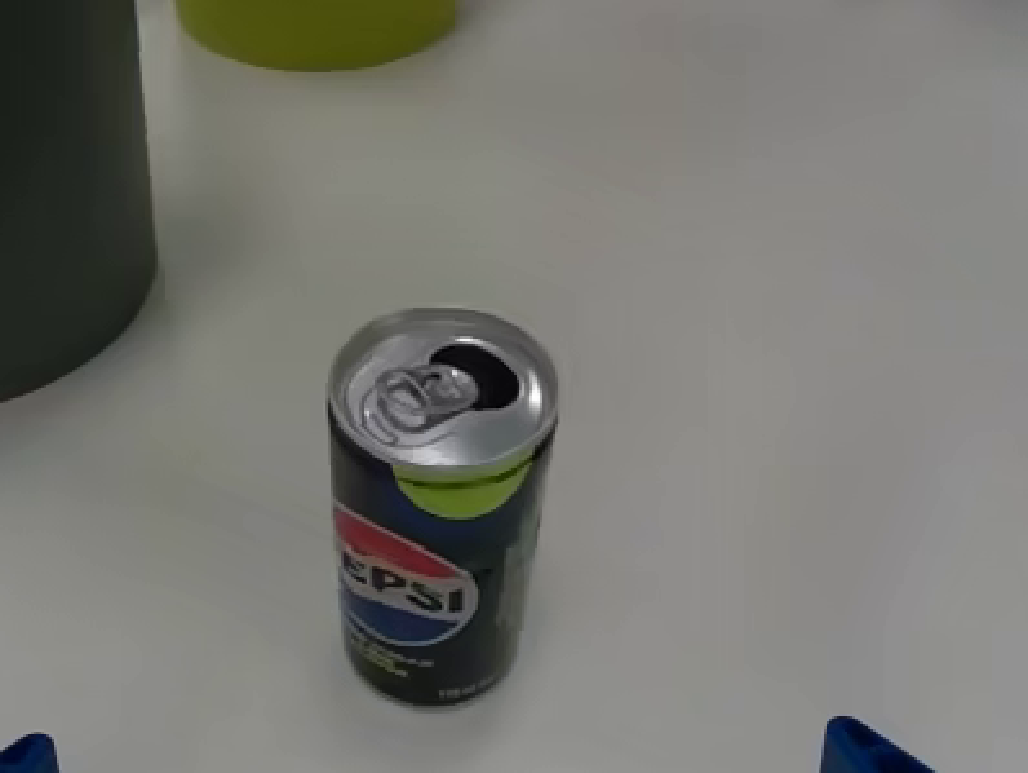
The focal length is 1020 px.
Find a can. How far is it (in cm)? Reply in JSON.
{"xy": [440, 456], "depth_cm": 21.3}
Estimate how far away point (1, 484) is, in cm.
33.2
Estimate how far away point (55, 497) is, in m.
0.330
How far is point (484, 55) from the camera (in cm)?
53.8
